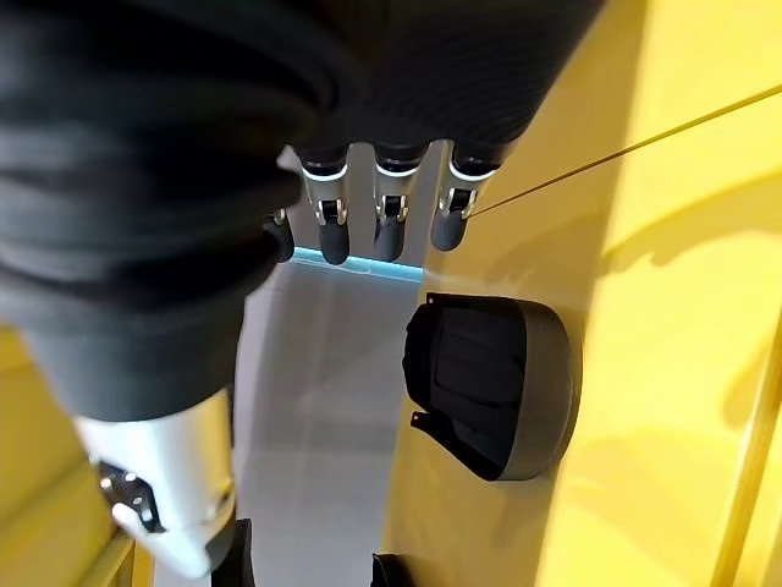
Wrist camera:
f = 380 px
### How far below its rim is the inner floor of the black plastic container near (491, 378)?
Around 3.5 cm

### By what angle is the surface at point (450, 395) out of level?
Around 6 deg

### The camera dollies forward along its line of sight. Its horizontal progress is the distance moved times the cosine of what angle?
Around 16 deg

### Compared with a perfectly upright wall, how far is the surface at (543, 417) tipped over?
Around 2 deg

